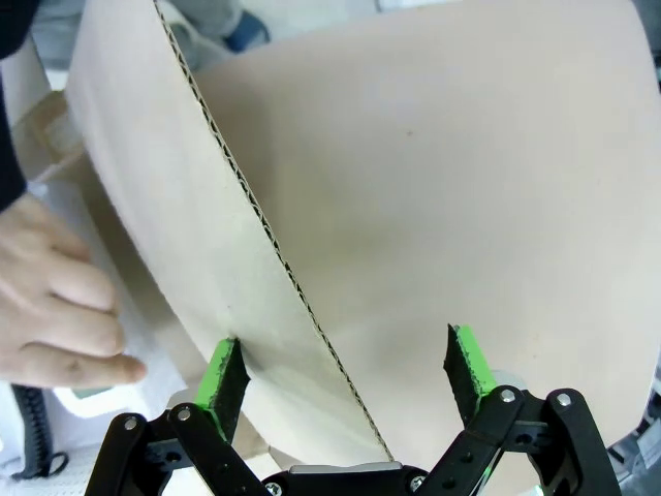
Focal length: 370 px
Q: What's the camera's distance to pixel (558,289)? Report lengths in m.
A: 0.318 m
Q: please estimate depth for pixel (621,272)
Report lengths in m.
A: 0.319 m
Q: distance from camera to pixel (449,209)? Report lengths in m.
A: 0.289 m
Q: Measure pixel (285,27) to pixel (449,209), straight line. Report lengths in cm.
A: 19.0 cm
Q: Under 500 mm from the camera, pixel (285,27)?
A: yes
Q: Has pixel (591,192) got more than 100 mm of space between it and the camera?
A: yes
